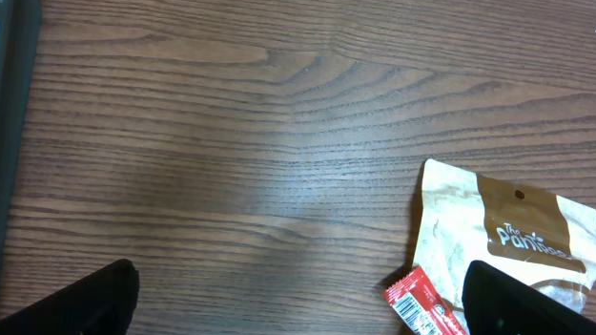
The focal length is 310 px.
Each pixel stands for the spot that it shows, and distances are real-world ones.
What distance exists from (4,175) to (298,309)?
8.47 inches

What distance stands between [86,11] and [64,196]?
130 millimetres

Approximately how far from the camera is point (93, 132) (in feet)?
0.696

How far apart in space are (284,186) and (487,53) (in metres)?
0.196

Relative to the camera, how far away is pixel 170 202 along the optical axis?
0.215 m

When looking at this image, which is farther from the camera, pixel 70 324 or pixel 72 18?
pixel 72 18

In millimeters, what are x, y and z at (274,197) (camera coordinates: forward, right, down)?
(223, -17, 21)

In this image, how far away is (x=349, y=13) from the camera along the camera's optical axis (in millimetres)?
238

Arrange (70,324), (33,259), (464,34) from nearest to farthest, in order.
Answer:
(70,324)
(33,259)
(464,34)

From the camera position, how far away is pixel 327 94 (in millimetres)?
232

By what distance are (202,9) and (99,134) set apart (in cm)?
11.6

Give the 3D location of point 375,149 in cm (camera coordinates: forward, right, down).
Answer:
(23.3, 5.8, -1.4)

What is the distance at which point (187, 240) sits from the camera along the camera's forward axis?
214 mm

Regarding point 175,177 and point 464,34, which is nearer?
point 175,177

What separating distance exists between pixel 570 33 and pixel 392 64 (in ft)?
0.526

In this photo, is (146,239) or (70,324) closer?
(70,324)

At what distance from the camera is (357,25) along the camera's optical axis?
238 millimetres

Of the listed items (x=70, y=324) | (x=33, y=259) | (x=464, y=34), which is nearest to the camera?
(x=70, y=324)

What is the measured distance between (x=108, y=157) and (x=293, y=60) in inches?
5.82

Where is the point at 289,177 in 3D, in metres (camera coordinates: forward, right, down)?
(0.225, -0.006, 0.008)

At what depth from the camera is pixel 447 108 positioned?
24.2 centimetres

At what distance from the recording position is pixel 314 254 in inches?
8.80

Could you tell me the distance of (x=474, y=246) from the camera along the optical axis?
208 millimetres
